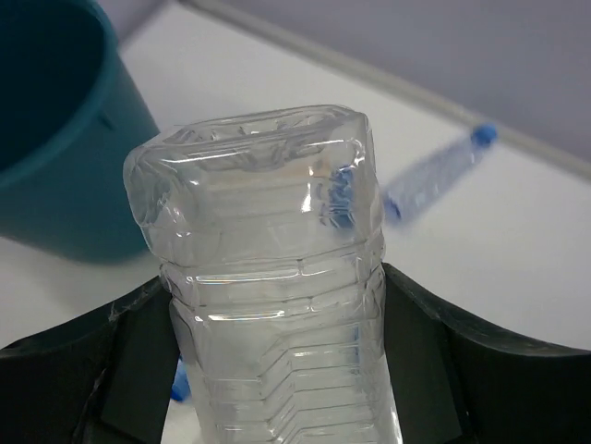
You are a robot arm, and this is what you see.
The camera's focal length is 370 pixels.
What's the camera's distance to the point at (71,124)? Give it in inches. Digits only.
11.1
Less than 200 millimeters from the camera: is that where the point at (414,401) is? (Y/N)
Y
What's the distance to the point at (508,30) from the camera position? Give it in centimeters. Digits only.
45.6
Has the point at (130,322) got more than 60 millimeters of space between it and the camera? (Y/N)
Y
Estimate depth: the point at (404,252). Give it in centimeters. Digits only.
52.5
